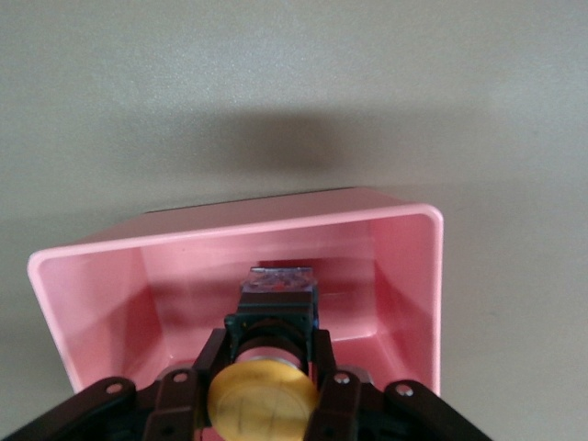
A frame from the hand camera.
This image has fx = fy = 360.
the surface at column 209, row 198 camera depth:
192 mm
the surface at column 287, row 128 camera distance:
183 mm
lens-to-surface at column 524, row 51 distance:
178 mm
